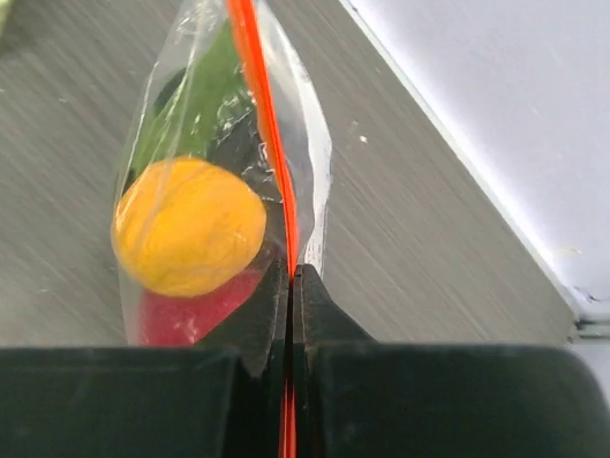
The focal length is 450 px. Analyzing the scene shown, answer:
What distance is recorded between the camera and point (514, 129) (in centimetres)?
53.6

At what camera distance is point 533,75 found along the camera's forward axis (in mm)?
481

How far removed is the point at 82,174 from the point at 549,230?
1.843ft

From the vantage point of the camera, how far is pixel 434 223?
1.731 feet

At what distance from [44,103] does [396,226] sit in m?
0.352

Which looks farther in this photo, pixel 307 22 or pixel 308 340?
pixel 307 22

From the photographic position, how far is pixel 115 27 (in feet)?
1.243

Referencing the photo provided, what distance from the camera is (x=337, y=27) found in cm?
50.9

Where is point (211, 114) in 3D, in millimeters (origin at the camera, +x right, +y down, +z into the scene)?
(-37, -46, 178)

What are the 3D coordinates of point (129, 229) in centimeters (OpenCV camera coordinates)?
(-7.2, 0.0, 18.4)

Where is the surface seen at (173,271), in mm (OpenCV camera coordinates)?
(-51, 16, 175)

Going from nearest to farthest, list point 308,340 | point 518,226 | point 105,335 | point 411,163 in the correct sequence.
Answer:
point 308,340 < point 105,335 < point 411,163 < point 518,226

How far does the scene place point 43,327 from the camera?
314mm

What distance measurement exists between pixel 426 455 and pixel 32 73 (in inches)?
15.79

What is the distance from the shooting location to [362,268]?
18.25 inches

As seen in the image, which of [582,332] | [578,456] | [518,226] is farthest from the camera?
[582,332]

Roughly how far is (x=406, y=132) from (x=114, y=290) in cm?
36.3

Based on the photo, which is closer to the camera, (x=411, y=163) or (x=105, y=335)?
(x=105, y=335)

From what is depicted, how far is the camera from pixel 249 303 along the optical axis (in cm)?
10.5

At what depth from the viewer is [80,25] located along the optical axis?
364mm

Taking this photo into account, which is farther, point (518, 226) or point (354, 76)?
point (518, 226)

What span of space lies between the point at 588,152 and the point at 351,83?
0.904 feet

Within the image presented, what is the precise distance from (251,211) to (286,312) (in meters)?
0.080
